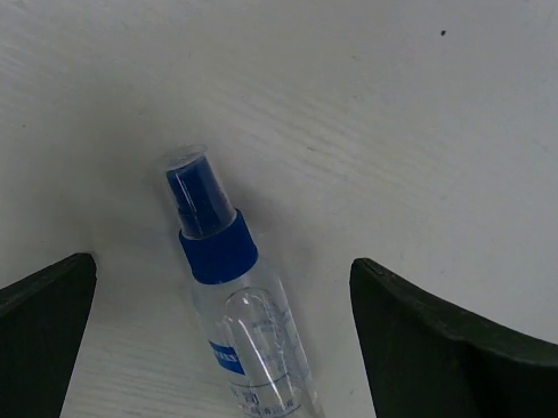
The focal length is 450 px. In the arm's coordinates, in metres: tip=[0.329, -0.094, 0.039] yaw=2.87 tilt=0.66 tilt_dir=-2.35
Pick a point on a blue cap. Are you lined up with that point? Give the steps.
Blue cap: pixel (221, 250)
Spot straight below the gripper: (219, 264)
Offset right in the image ≈ -0.001 m
Offset up in the image ≈ 0.008 m
Image right, in the arm's axes = (cos(yaw), sin(yaw)) = (cos(2.87), sin(2.87)) = (-0.963, 0.268)
Image up, in the arm's axes = (-sin(yaw), cos(yaw)) = (-0.268, -0.963)
Move = offset right · image right + offset up · image up = -0.001 · (-0.963, 0.268) + 0.008 · (-0.268, -0.963) = (-0.001, -0.008) m
Target = tip + move = (0.329, -0.094) + (-0.001, -0.008) = (0.328, -0.102) m
Length of the move = √((-0.001)² + (-0.008)²) = 0.008 m
Lined up (within 0.02 m)? 0.008 < 0.02, so yes
